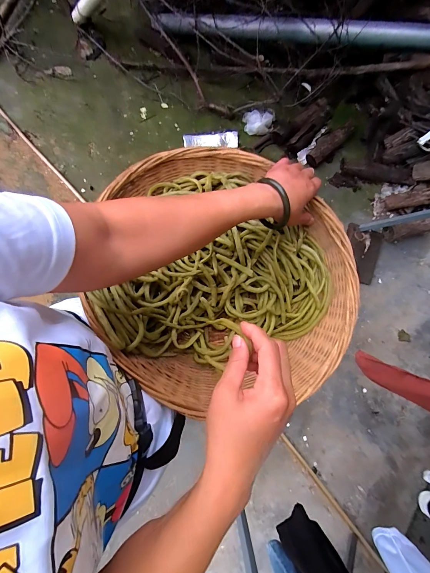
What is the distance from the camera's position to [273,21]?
1606 millimetres

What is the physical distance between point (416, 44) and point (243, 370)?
6.875ft

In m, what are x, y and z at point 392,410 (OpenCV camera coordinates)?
(0.869, 0.609, 1.383)

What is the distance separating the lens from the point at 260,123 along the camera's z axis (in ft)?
5.362

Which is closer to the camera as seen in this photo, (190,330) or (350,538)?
(190,330)

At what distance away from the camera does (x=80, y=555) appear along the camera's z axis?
0.174m

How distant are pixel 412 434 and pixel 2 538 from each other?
65.31 inches

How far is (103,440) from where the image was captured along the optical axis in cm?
23.8

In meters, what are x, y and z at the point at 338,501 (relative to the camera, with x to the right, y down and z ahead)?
(0.559, 0.971, 1.274)

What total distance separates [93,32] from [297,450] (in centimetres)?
265.7

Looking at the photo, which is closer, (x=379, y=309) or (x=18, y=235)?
(x=18, y=235)

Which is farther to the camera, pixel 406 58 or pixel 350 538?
pixel 406 58

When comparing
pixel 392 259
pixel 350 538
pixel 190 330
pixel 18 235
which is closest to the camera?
pixel 18 235

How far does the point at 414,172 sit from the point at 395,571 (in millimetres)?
1666

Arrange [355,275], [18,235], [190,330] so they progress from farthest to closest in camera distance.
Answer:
[190,330]
[355,275]
[18,235]

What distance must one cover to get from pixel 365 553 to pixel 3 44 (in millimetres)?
3243

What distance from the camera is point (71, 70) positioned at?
1.730 meters

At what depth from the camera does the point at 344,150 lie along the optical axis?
1680 mm

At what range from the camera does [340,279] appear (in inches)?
18.44

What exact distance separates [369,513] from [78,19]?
3.139 meters

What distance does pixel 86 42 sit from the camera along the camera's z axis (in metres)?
1.721

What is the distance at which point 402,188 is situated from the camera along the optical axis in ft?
5.161

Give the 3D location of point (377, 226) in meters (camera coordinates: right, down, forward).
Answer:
(0.814, -0.302, 1.415)
